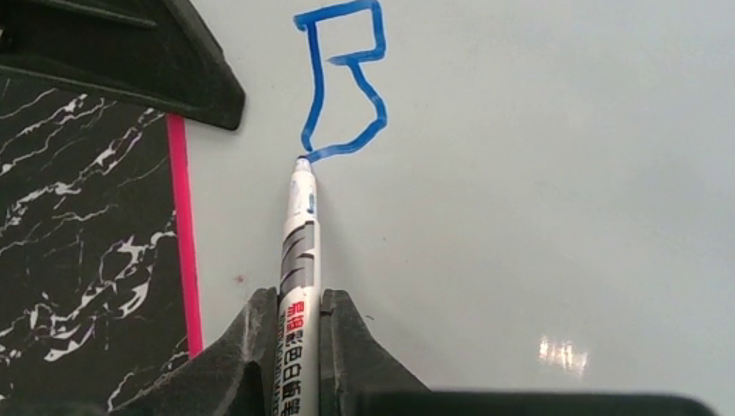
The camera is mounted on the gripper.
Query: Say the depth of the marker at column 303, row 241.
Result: 16 cm.
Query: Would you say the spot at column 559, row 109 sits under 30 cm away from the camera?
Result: Yes.
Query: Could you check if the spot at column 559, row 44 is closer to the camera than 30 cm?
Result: Yes.
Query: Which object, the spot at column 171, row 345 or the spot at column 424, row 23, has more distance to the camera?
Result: The spot at column 171, row 345.
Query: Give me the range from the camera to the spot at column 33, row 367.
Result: 37 cm.
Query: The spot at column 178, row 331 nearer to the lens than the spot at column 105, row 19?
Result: No.
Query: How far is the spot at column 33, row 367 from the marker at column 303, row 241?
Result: 30 cm.
